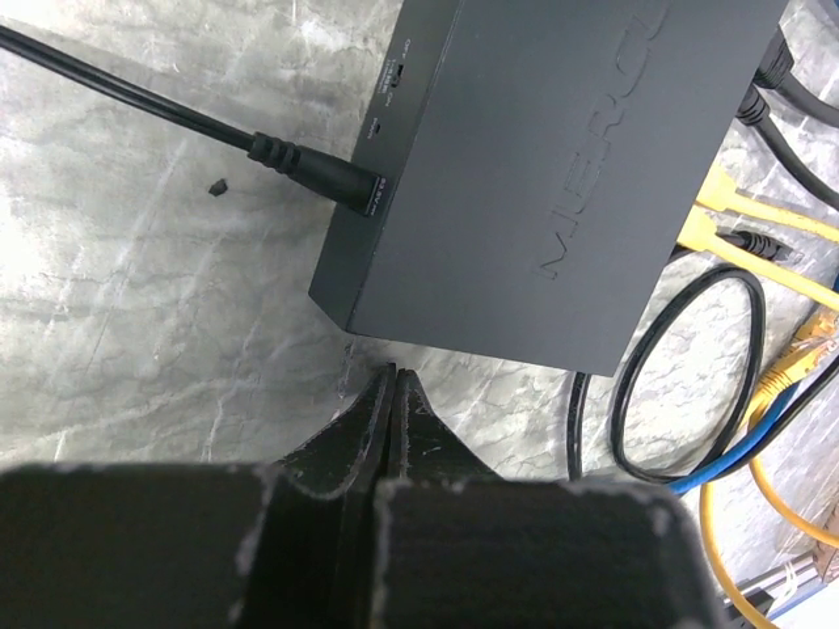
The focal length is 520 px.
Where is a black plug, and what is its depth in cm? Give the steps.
Pixel: (328, 176)
Endpoints: (254, 140), (378, 198)
Size in pixels = sqrt((378 - 254)**2 + (198 - 140)**2) = 137 px
Physical size ~ 2.7 cm
Depth = focal length * physical size / size in pixels = 520 * 2.7 / 137 = 10.2 cm
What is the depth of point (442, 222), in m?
0.112
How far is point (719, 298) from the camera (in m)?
0.231
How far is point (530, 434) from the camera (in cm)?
19.8
